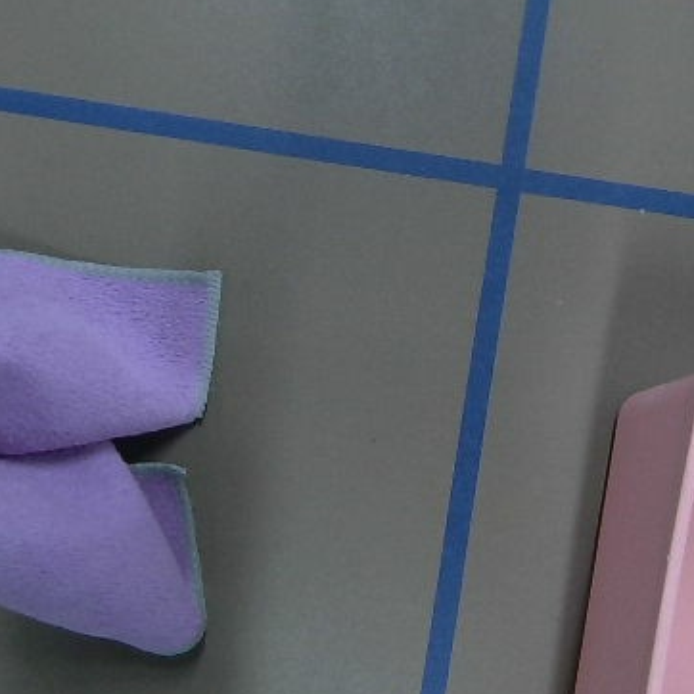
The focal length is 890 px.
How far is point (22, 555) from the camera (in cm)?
28.9
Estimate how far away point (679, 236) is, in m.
0.378
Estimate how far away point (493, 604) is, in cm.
37.0
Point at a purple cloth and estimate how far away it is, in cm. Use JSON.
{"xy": [8, 359], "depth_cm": 30.0}
